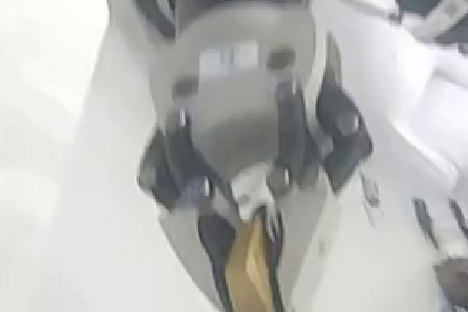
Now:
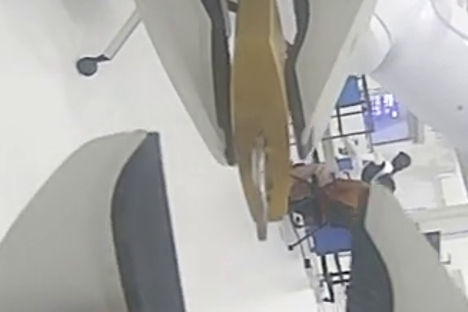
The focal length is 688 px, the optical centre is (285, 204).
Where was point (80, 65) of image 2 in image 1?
hidden
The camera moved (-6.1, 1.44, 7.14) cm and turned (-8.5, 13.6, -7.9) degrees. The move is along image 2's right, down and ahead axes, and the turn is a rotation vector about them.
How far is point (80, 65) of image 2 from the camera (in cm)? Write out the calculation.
Match in image 1: hidden, so can't triangulate
Estimated depth ≈ 227.9 cm
